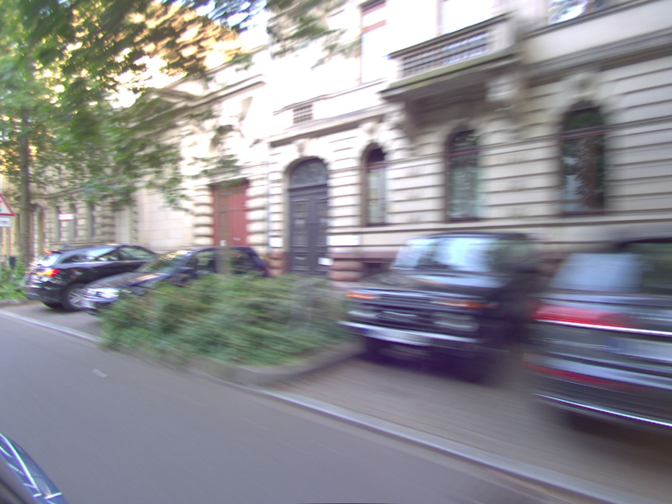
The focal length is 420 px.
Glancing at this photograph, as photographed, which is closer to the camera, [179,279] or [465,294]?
[465,294]

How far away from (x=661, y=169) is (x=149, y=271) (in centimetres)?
1009

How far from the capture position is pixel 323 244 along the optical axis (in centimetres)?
1306

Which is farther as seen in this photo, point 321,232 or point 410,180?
point 321,232

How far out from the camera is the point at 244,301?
5723mm

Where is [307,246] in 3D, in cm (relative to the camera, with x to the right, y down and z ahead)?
(-89, -17, 1342)

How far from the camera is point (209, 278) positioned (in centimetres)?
877

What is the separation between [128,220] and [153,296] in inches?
632

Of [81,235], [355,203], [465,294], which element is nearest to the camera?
[465,294]

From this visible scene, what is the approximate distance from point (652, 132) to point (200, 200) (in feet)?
46.6

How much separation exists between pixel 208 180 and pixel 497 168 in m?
11.1

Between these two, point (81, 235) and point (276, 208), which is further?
point (81, 235)

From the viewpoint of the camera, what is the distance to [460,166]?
10559mm

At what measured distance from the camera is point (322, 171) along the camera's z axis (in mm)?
15607

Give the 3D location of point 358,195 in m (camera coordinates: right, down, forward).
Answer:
(0.65, -1.57, 11.85)

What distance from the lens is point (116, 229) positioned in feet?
72.7

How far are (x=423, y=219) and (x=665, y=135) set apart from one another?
498 cm

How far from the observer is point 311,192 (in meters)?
13.3

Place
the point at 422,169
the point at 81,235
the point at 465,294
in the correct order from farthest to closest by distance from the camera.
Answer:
1. the point at 81,235
2. the point at 422,169
3. the point at 465,294

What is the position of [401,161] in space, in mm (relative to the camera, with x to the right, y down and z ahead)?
(1697, -2282, 10764)

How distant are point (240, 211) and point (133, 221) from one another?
7353 millimetres

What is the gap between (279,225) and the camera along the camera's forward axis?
45.3ft

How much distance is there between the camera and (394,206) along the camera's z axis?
35.8 feet
